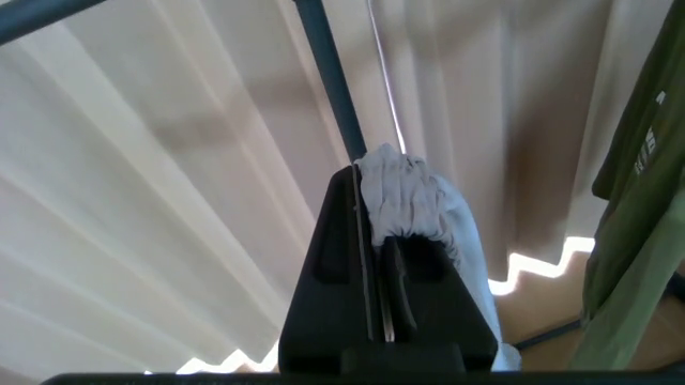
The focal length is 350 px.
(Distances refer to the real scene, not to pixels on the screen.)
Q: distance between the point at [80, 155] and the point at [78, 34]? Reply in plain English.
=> Close to 18.0cm.
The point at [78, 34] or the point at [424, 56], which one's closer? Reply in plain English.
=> That's the point at [78, 34].
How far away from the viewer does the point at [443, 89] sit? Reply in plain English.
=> Depth: 54.4cm.
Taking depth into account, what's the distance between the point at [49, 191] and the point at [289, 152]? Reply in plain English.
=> Close to 37.8cm.
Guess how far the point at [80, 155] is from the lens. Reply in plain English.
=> Depth: 50.4cm.
